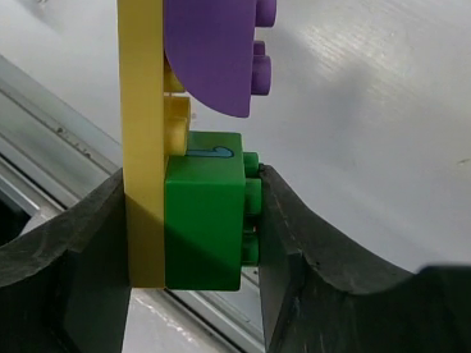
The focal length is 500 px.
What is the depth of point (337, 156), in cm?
29.7
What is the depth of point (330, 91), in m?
0.299
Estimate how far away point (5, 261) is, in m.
0.079
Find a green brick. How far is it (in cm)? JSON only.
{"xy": [206, 191], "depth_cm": 11.9}
